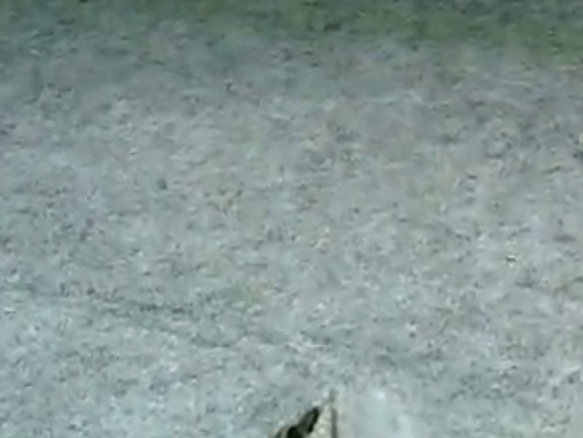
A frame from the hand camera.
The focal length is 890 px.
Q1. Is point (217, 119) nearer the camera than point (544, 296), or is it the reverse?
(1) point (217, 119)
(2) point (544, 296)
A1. (2) point (544, 296)

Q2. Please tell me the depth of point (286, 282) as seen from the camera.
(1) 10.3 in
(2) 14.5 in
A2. (1) 10.3 in

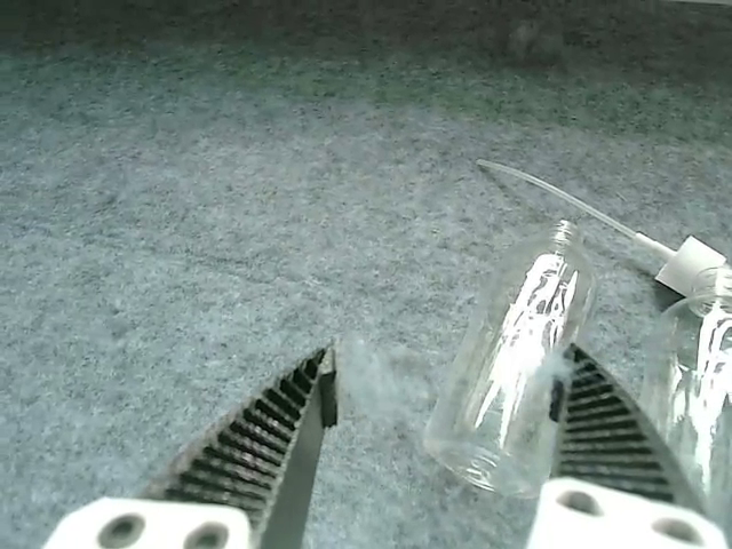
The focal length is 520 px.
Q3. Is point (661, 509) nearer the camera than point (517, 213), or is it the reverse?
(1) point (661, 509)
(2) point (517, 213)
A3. (1) point (661, 509)

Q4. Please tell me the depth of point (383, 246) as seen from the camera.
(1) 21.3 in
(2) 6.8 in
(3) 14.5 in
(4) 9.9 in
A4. (4) 9.9 in

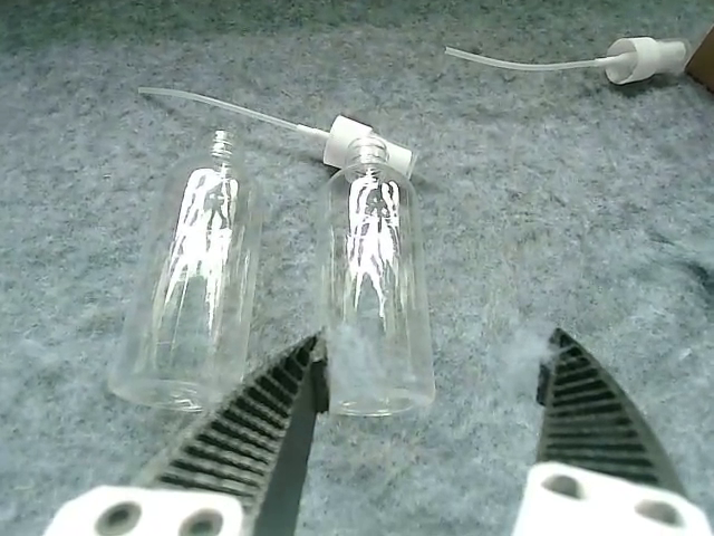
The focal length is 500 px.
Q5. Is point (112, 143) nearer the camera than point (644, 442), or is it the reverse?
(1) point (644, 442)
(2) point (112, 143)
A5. (1) point (644, 442)

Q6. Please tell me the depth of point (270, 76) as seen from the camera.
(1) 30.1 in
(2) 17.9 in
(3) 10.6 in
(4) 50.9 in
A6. (3) 10.6 in

